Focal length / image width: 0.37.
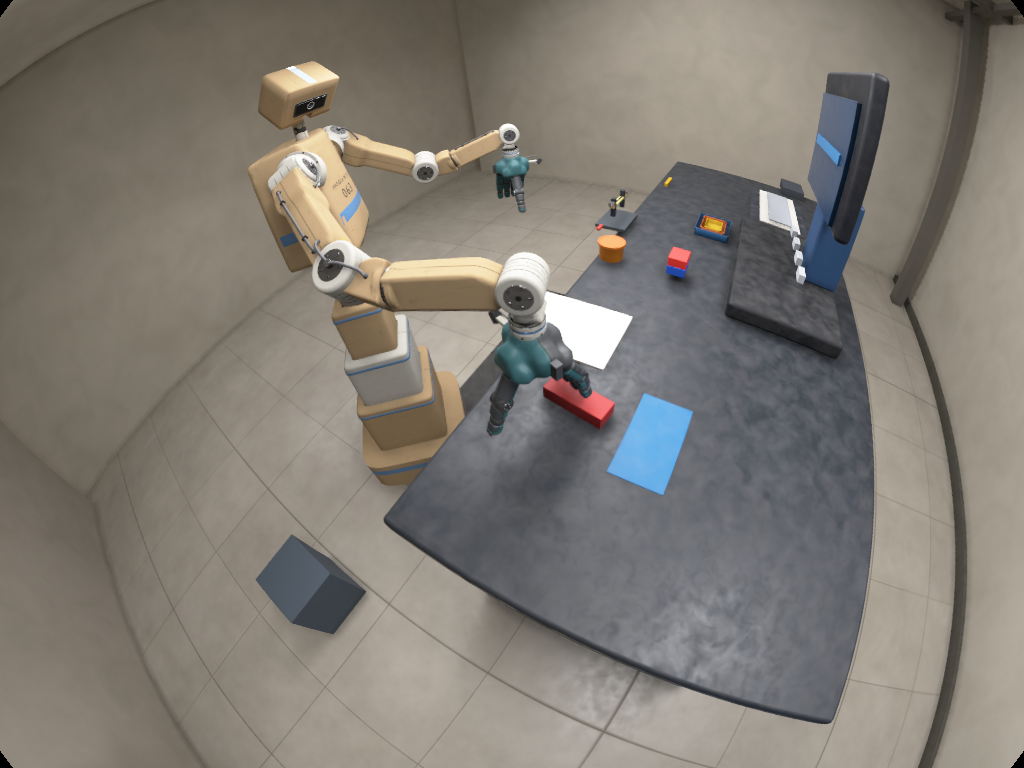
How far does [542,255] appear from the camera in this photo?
2994 millimetres

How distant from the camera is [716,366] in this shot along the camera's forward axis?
33.27 inches

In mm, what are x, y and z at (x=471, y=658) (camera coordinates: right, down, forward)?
(-155, 1052, 1186)

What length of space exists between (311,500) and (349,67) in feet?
13.139

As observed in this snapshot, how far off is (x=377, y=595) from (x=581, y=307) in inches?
54.93

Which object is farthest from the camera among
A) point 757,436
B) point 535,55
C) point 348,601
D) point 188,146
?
point 535,55

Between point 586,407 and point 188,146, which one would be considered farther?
point 188,146

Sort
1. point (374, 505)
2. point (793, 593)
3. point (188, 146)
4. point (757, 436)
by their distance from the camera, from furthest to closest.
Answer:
point (188, 146) → point (374, 505) → point (757, 436) → point (793, 593)

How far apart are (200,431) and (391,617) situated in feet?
6.648

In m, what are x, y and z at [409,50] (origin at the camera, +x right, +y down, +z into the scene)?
(-1.194, -3.884, 3.102)

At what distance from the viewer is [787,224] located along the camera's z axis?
4.201ft

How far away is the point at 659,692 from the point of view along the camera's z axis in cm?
100.8

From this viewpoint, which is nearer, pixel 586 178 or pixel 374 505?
pixel 374 505

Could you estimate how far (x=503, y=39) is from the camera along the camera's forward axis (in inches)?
123.13

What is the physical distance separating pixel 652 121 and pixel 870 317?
2874 millimetres

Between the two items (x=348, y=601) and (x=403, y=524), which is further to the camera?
(x=348, y=601)

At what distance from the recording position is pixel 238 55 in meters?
1.721

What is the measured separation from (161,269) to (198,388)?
1.067 meters

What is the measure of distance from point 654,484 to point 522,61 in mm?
4699

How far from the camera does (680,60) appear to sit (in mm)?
2484

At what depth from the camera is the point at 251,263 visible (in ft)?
9.301

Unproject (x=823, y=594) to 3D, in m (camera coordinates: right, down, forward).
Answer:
(0.574, 0.388, 0.455)

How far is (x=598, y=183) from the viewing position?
404.2 centimetres
